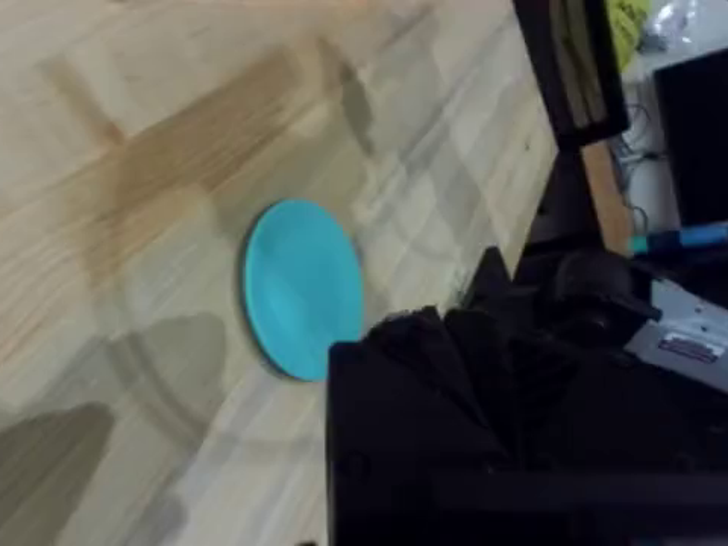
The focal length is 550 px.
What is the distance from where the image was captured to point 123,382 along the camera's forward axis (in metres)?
0.242

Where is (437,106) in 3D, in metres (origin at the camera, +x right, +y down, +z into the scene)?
(0.073, -0.168, 0.569)

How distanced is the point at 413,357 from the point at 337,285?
0.736ft

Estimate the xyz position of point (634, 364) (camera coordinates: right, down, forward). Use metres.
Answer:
(0.075, 0.026, 0.161)

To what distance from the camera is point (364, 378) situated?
0.491ft

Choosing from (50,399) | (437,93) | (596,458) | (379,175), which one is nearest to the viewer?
(596,458)

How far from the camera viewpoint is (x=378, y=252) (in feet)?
1.440

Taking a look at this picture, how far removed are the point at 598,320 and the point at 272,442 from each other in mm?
285

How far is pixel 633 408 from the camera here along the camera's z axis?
146 mm

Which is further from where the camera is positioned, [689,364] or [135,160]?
[689,364]

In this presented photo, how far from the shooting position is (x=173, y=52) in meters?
0.294

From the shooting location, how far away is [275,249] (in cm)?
33.5

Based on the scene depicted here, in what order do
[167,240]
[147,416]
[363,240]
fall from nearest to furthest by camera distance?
1. [147,416]
2. [167,240]
3. [363,240]

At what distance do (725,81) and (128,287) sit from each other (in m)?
2.185

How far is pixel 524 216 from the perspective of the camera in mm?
746

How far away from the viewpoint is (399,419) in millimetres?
138

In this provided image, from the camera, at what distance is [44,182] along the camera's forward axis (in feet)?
0.737

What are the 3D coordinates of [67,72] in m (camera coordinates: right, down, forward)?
(-0.135, -0.091, 0.241)

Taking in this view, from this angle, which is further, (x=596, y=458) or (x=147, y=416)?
(x=147, y=416)

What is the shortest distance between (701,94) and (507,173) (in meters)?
1.620

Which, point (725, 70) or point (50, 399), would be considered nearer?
point (50, 399)

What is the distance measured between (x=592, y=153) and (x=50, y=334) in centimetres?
196.6

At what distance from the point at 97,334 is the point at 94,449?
0.049 meters
